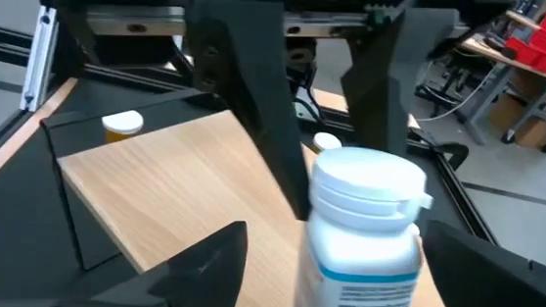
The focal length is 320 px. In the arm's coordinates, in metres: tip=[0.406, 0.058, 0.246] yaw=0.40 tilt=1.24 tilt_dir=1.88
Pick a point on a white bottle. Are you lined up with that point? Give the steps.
White bottle: at (359, 264)
Going straight down, the gripper lands at: (334, 232)
Gap right in the picture ≈ 0.005 m
Gap up in the picture ≈ -0.016 m
Picture right, in the arm's axes = (cos(yaw), sin(yaw)) = (cos(0.40), sin(0.40)) = (0.921, 0.389)
Picture up, in the arm's axes = (-sin(yaw), cos(yaw)) = (-0.389, 0.921)
Move = gap right * picture right + gap up * picture up = 0.005 * (0.921, 0.389) + (-0.016) * (-0.389, 0.921) = (0.011, -0.013) m
Goal = tip + move = (0.406, 0.058) + (0.011, -0.013) = (0.417, 0.045) m
Distance to move = sqrt(0.011^2 + (-0.013)^2) = 0.017 m
Lined up (within 0.02 m)? 0.017 < 0.02, so yes
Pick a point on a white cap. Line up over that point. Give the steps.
White cap: at (122, 123)
Going straight down, the gripper lands at: (334, 232)
Gap right in the picture ≈ -0.194 m
Gap up in the picture ≈ 0.266 m
Picture right, in the arm's axes = (cos(yaw), sin(yaw)) = (cos(0.40), sin(0.40)) = (0.921, 0.389)
Picture up, in the arm's axes = (-sin(yaw), cos(yaw)) = (-0.389, 0.921)
Move = gap right * picture right + gap up * picture up = -0.194 * (0.921, 0.389) + 0.266 * (-0.389, 0.921) = (-0.282, 0.170) m
Goal = tip + move = (0.406, 0.058) + (-0.282, 0.170) = (0.124, 0.228) m
Distance to move = sqrt((-0.282)^2 + 0.170^2) = 0.329 m
Lined up before moving (within 0.02 m)? 0.329 >= 0.02, so no
